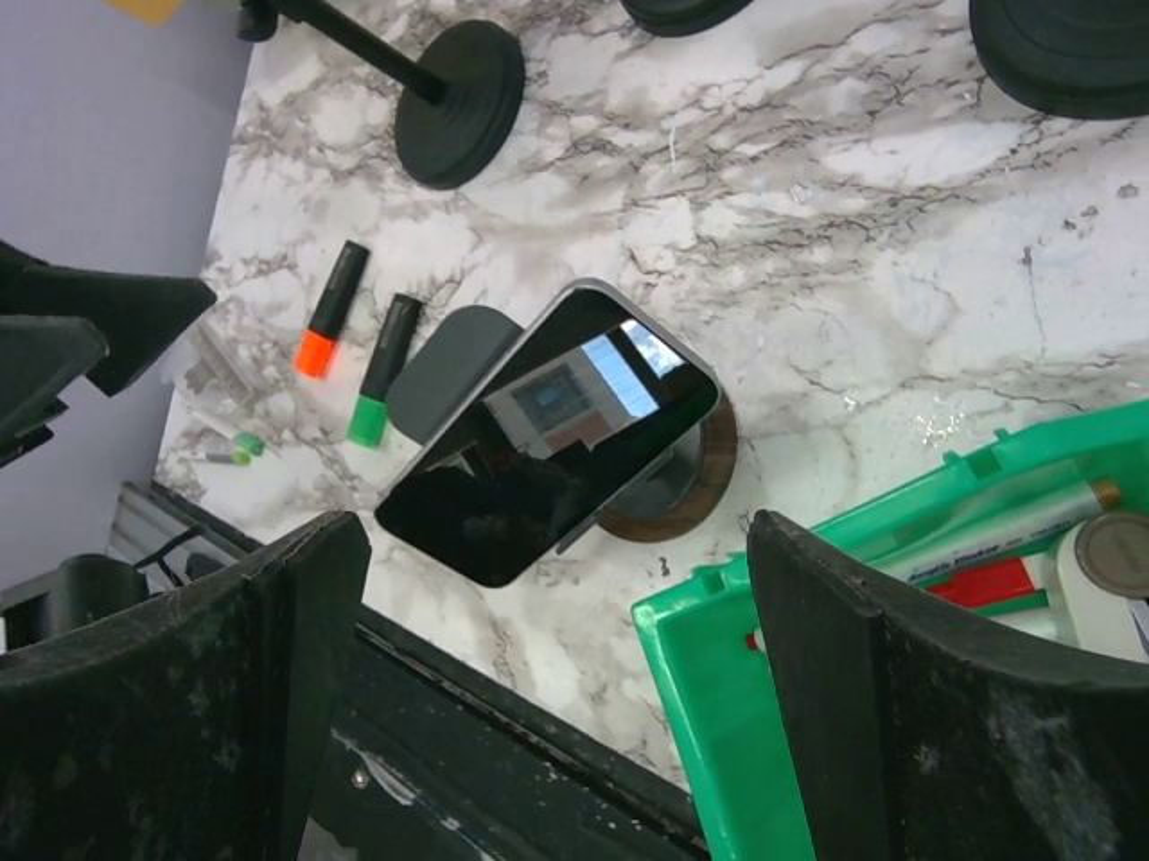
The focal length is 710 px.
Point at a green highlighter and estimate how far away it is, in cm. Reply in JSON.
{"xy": [388, 357], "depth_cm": 46.8}
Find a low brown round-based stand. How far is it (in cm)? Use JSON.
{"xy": [701, 501], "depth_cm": 32.1}
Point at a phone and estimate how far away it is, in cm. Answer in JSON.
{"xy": [596, 390], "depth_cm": 25.9}
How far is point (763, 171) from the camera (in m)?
0.331
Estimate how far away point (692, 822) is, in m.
0.313
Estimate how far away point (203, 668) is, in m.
0.085
